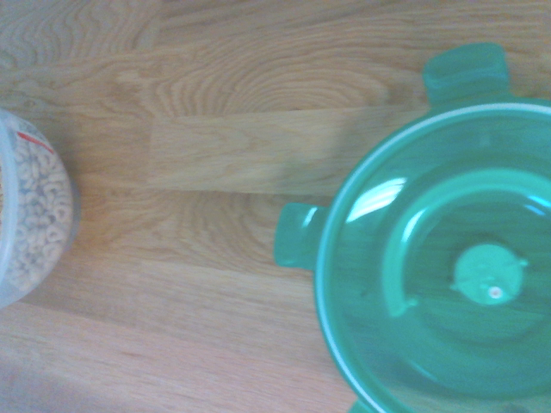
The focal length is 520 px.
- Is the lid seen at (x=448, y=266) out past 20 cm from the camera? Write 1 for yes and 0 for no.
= 1
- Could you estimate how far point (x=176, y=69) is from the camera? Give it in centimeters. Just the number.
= 35.6
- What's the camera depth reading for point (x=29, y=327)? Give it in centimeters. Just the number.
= 43.8
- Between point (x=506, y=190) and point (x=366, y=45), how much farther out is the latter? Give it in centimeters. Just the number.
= 3.8
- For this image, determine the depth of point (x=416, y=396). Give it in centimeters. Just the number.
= 26.3
